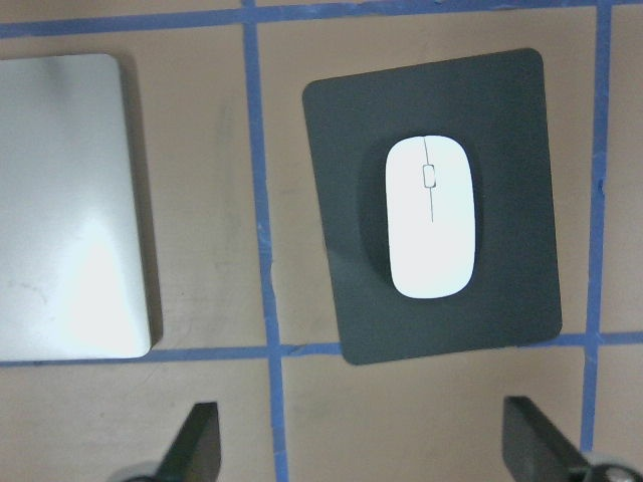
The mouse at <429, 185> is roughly 58 mm across.
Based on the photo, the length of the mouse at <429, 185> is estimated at 110 mm.
